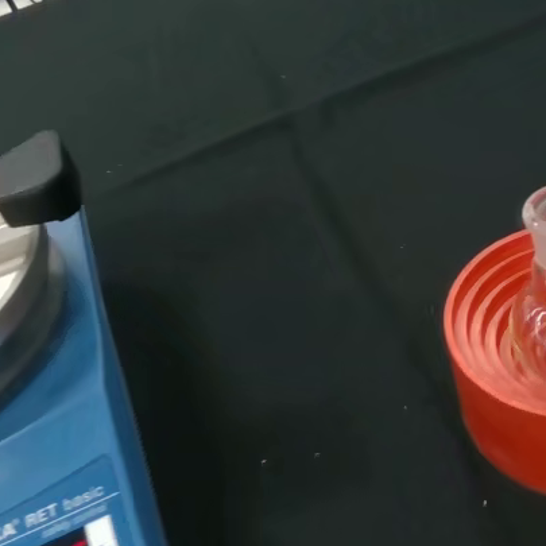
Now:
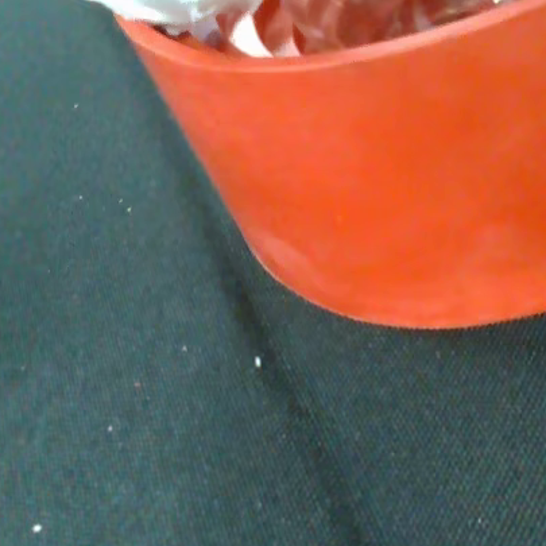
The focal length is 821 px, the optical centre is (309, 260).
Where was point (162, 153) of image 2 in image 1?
[416, 373]
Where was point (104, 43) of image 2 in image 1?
[367, 287]
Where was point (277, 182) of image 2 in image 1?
[514, 439]
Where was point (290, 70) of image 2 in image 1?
[538, 417]
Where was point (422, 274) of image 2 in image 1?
out of view
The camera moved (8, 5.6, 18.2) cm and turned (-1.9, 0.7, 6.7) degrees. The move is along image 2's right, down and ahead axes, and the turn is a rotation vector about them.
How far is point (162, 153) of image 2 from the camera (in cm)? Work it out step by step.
Same point in image 1: (416, 373)
Lens distortion: small
With the camera's turn undone = (416, 373) rotated by (1.9, -0.7, -6.7) degrees = (416, 333)
Disparity in x = 416 - 162 = 254 px
Pixels from centre = 416 - 309 = 107 px
Depth = (focal length · move right - pixels from centre · move ahead) / disparity = (821 · 8 - 107 · 18.2) / 254 = (6568 - 1947.4) / 254 = 4620.6 / 254 = 18.2 cm
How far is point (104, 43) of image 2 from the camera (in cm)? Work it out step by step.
Same point in image 1: (367, 287)
Lens distortion: small
With the camera's turn undone = (367, 287) rotated by (1.9, -0.7, -6.7) degrees = (358, 253)
Disparity in x = 358 - 104 = 254 px
Pixels from centre = 358 - 309 = 49 px
Depth = (focal length · move right - pixels from centre · move ahead) / disparity = (821 · 8 - 49 · 18.2) / 254 = (6568 - 891.8) / 254 = 5676.2 / 254 = 22.3 cm
